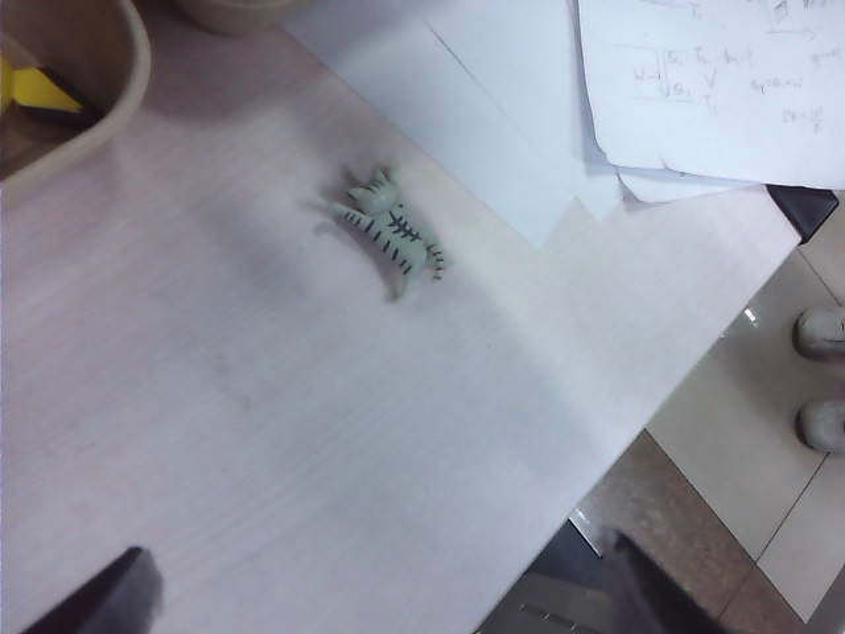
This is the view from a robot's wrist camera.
[request] What's the depth of the yellow doll seen at (33, 90) in this frame?
[reply] ~22.0 cm.
[request] What's the depth of the tiny whitish-grey striped doll seen at (390, 231) in this frame?
[reply] ~26.1 cm.
[request] on the wrist cam picture how far up or down is the yellow doll seen at (33, 90) from where the fingers aim
[reply] Up: 4.6 cm.
[request] Is the yellow doll seen at (33, 90) located on the left relative to the gripper in this image?
[reply] Yes.
